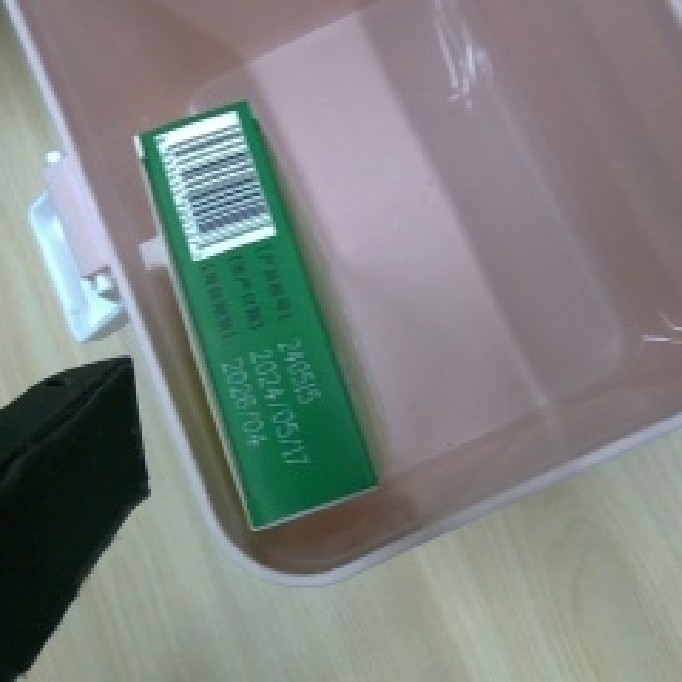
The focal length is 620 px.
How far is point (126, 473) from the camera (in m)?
0.08
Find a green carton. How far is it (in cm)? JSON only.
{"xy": [260, 322], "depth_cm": 13.3}
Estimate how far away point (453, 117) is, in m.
0.28
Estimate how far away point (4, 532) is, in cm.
6.1
